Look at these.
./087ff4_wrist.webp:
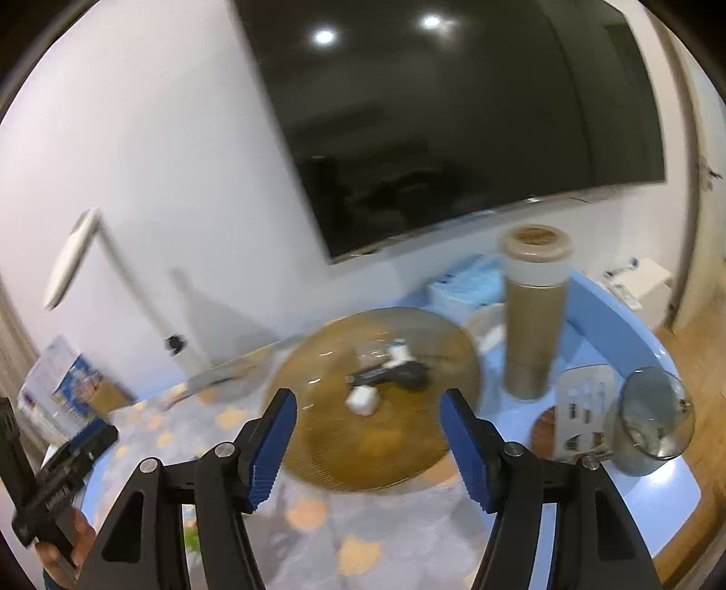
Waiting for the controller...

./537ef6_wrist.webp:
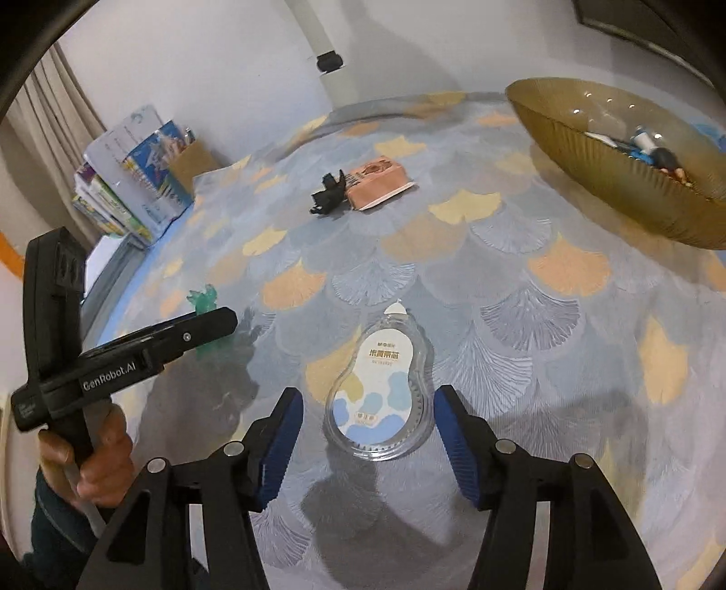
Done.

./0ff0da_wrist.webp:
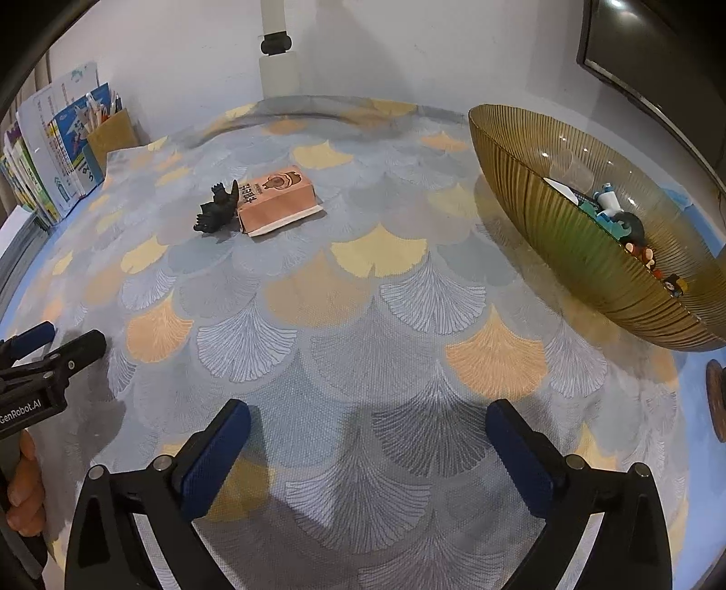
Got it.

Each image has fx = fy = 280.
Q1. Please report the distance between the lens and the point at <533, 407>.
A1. 0.108 m.

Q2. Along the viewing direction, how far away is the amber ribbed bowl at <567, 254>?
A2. 0.103 m.

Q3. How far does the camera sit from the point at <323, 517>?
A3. 0.087 m.

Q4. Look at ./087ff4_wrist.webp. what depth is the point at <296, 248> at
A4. 0.464 m.

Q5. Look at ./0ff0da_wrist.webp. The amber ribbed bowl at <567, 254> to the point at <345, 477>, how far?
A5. 0.136 m.

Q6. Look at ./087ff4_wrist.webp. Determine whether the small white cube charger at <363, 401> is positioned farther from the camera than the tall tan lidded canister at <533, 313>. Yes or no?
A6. Yes.

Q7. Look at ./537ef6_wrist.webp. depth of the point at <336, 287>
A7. 0.185 m.

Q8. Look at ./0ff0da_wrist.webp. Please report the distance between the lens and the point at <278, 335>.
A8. 0.131 m.

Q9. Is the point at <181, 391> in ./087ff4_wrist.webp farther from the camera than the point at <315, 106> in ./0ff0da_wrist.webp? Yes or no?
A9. Yes.

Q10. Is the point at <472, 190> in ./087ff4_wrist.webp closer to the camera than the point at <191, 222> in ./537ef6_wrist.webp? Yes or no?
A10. Yes.

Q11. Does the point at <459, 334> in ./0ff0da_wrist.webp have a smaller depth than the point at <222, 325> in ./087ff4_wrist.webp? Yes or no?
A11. Yes.

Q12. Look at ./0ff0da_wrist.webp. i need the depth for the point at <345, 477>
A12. 0.096 m.

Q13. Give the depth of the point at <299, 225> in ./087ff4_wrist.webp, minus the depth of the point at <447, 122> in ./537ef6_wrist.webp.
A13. 0.160 m.

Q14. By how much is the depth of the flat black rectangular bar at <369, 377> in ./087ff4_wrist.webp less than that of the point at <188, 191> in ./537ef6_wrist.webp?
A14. 0.092 m.

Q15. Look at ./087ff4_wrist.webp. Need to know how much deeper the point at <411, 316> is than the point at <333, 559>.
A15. 0.169 m.

